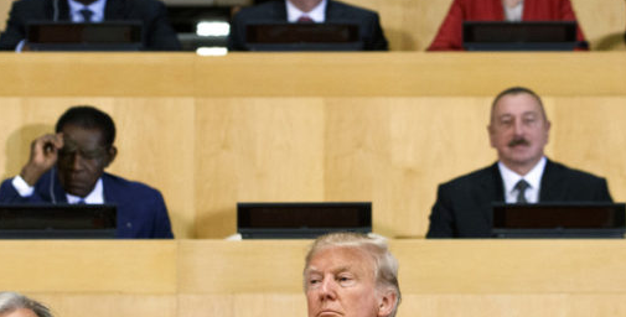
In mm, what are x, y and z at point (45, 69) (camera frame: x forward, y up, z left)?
(11921, 302, 912)

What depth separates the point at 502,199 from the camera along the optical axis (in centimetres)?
1040

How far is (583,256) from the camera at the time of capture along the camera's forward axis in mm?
8850

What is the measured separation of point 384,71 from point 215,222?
0.80 meters

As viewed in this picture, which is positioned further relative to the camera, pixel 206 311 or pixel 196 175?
pixel 196 175

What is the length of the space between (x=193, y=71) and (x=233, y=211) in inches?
20.9

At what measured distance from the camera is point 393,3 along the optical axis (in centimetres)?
1441

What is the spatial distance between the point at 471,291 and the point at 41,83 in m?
3.43

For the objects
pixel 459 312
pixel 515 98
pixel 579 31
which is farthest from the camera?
pixel 579 31

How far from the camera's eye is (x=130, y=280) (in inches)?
347

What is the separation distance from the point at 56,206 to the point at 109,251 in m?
0.37

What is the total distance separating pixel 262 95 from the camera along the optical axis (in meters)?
11.9

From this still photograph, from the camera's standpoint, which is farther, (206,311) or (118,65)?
(118,65)

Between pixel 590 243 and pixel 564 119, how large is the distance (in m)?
2.96

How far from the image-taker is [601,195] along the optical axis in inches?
411

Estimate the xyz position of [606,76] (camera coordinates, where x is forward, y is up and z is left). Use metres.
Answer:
(11.85, 0.28, -1.00)

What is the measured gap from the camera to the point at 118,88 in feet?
39.0

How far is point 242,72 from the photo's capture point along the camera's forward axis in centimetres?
1186

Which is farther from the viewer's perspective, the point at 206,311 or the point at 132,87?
the point at 132,87

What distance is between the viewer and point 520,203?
918 centimetres

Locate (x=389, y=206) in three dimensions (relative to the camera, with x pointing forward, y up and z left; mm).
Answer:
(11630, -159, -256)

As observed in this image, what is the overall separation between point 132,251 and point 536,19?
416cm

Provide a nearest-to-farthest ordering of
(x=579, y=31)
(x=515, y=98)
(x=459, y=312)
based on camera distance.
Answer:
(x=459, y=312), (x=515, y=98), (x=579, y=31)
